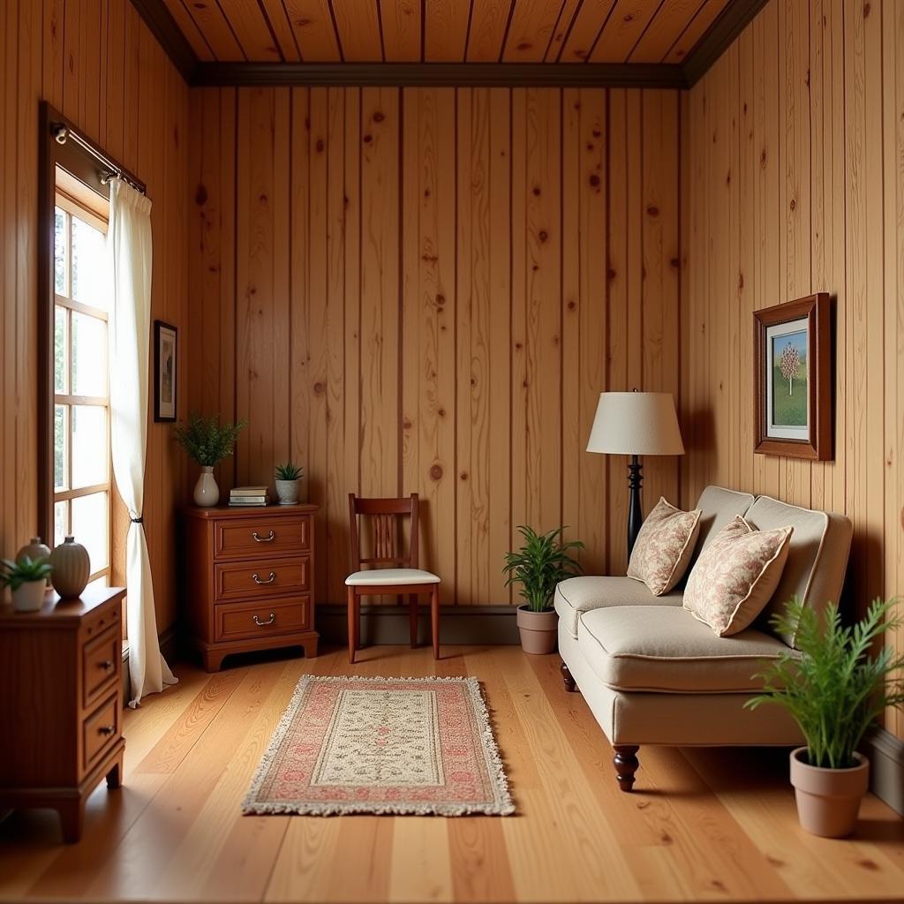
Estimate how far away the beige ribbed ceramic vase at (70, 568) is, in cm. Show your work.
Endpoints: (69, 535), (69, 601)
Real span ≈ 19.8 cm
Span in pixels = 601 − 535 = 66 px
Focal length ≈ 940 px
Distance from the camera = focal length × real span ÷ span in pixels = 940 × 19.8 ÷ 66 = 282.0 cm
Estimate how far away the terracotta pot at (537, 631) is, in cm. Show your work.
Endpoints: (537, 611), (537, 655)
Real span ≈ 22.5 cm
Span in pixels = 655 − 611 = 44 px
Distance from the camera = focal length × real span ÷ span in pixels = 940 × 22.5 ÷ 44 = 480.7 cm
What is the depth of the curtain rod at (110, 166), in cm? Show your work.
Endpoints: (54, 121), (144, 194)
Real span ≈ 44.8 cm
Span in pixels = √((144 − 54)² + (194 − 121)²) = 116 px
Distance from the camera = focal length × real span ÷ span in pixels = 940 × 44.8 ÷ 116 = 363.0 cm
